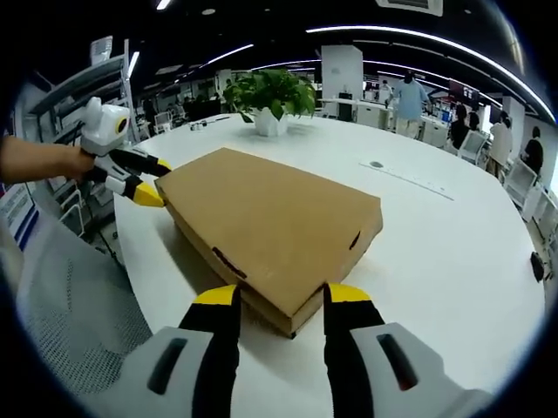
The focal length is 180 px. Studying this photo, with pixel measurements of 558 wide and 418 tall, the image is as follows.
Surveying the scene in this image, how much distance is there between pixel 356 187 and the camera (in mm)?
369

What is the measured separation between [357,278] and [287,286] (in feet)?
0.461

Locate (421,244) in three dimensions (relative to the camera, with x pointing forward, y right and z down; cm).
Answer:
(22.7, 22.8, 6.3)

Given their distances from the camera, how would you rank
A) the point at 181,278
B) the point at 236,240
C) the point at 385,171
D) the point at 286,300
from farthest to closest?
the point at 385,171 → the point at 181,278 → the point at 236,240 → the point at 286,300

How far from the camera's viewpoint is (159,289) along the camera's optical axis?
0.625ft

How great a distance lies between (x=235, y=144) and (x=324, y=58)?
5.809 metres

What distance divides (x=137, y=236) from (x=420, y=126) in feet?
10.632

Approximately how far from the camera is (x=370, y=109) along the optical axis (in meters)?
2.462

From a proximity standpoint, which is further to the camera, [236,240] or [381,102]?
[381,102]

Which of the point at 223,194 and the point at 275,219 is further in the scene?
the point at 223,194

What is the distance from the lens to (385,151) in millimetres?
555

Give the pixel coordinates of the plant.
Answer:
[270, 96]

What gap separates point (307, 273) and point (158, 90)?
719.3 centimetres

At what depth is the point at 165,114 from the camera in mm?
3975

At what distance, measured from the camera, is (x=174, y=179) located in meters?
0.236

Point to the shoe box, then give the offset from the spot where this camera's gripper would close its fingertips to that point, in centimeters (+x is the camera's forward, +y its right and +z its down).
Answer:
(270,222), offset (2.3, -1.9, -4.1)

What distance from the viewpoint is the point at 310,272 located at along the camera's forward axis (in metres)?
0.110

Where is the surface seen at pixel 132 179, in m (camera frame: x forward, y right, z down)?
(0.185, -0.196, -0.034)

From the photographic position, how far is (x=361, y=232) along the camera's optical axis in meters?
0.138

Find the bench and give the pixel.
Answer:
(454, 261)
